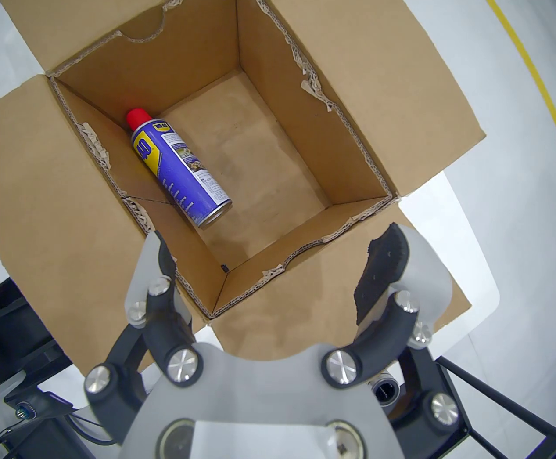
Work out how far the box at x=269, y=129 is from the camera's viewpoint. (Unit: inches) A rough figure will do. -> 14 in.
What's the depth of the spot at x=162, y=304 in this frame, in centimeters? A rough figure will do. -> 8 cm.
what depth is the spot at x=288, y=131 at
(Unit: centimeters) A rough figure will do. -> 34 cm.
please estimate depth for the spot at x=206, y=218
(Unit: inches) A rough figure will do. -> 11 in.
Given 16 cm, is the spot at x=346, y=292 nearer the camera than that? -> No.
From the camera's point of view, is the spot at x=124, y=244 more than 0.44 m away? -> No.
